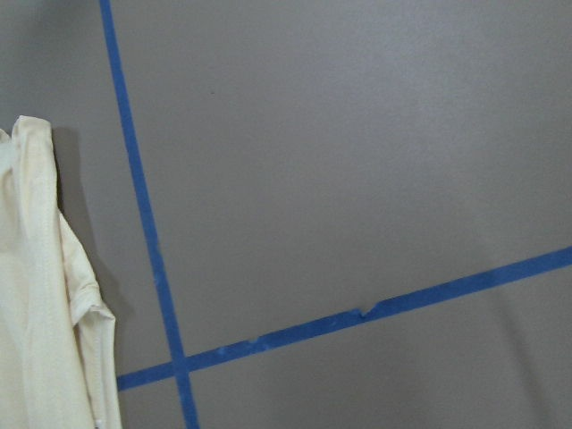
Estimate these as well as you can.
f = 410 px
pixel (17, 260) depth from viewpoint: 32.8 cm
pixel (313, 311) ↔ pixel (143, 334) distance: 12.2 cm
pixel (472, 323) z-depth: 23.9 cm
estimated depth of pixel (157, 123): 32.1 cm
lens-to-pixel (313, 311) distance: 26.3 cm
